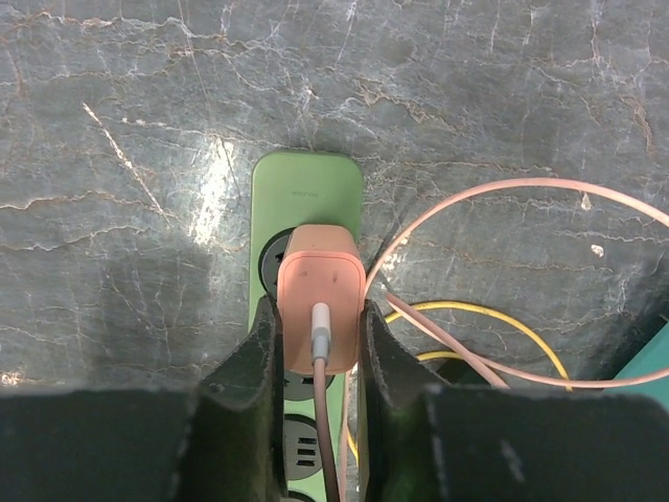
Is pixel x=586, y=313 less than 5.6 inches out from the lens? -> No
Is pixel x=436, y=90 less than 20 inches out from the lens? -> Yes
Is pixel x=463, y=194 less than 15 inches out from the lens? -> Yes
